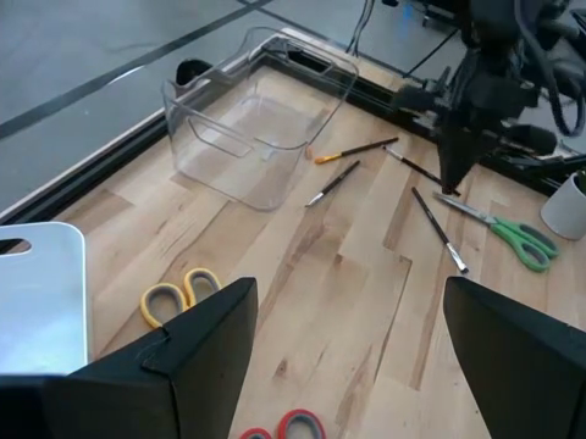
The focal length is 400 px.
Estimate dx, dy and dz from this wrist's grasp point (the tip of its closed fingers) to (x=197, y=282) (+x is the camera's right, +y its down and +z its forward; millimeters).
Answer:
(-110, 41, 285)

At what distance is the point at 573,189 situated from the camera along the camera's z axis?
539 millimetres

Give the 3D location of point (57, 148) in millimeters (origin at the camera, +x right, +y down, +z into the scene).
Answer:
(-947, -289, 1654)

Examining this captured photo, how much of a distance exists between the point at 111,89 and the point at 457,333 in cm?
220.2

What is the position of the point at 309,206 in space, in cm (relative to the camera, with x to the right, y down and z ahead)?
(2.2, -1.6, 50.0)

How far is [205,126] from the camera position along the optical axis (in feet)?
1.380

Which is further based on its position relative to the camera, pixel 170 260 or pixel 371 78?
pixel 371 78

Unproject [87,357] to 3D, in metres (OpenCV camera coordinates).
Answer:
(-0.148, 0.100, 0.293)

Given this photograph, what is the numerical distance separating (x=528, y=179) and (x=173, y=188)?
55.5 centimetres

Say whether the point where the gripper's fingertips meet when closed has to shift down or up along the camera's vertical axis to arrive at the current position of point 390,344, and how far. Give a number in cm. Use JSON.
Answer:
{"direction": "down", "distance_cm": 10.6}

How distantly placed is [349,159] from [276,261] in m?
0.226

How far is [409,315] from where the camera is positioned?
42.2cm

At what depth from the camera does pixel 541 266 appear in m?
0.507

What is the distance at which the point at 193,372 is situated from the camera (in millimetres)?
65

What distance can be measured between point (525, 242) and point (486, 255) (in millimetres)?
74

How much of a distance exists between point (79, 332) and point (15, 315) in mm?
54

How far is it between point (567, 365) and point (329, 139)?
0.566 meters

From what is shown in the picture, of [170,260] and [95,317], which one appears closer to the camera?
[95,317]

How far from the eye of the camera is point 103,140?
1734mm

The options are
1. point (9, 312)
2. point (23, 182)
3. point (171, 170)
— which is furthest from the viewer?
point (23, 182)

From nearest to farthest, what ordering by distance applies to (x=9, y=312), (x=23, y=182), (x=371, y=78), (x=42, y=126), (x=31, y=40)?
(x=9, y=312) → (x=371, y=78) → (x=23, y=182) → (x=42, y=126) → (x=31, y=40)

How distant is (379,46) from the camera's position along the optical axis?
294.9cm

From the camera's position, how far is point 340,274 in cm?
44.0

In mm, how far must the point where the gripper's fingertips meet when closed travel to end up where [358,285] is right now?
336

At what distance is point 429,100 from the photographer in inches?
16.83

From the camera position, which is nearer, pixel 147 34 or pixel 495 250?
pixel 495 250

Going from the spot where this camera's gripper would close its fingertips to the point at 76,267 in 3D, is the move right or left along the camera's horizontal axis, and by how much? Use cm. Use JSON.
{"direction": "left", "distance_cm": 19.7}
